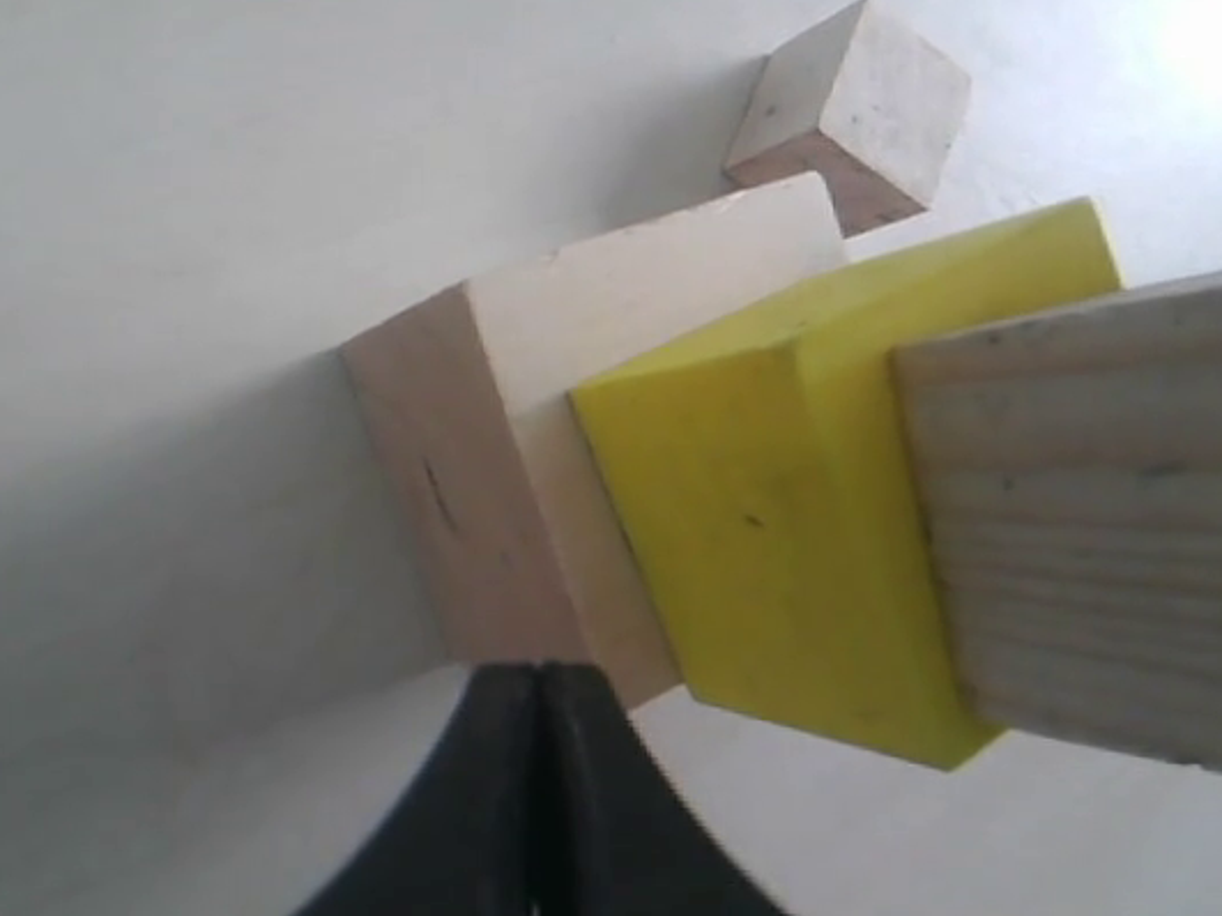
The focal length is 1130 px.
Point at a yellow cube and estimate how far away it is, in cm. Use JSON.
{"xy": [749, 443], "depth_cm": 15.0}
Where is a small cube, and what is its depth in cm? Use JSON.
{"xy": [859, 102], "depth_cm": 27.5}
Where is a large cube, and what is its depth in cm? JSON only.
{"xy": [466, 378], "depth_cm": 19.6}
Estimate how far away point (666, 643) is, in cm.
19.5
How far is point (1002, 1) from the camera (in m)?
0.350
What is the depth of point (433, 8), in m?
0.272
